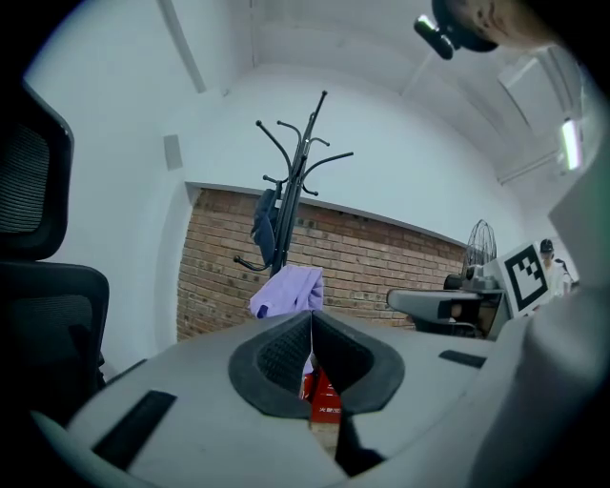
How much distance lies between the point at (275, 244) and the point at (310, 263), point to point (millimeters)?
462 mm

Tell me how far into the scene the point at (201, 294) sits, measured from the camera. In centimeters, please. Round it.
80 cm

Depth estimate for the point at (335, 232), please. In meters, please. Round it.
0.92 m

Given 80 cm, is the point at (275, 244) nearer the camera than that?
yes

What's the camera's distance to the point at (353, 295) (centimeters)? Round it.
87 cm

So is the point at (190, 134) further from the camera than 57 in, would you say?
no

